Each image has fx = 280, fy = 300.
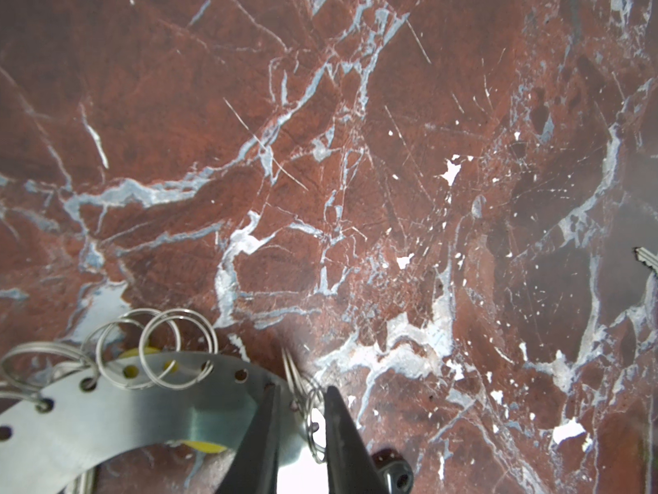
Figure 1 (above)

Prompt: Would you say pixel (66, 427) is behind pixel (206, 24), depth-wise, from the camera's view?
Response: Nope.

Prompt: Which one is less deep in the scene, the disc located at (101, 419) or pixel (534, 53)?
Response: The disc located at (101, 419).

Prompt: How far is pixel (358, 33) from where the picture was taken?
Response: 124 millimetres.

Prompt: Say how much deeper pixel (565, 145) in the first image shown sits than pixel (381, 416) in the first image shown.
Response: 54 millimetres.

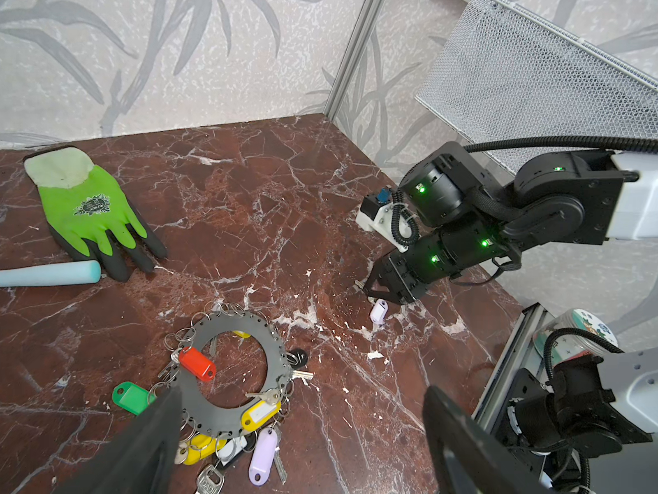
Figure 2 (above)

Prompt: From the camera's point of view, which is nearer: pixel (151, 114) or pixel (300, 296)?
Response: Pixel (300, 296).

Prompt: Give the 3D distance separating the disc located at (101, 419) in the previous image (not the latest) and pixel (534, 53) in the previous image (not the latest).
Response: 258 millimetres.

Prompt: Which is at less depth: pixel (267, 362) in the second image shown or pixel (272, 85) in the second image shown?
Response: Pixel (267, 362) in the second image shown.

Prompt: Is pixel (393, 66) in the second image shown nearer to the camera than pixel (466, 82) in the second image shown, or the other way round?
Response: Pixel (466, 82) in the second image shown.

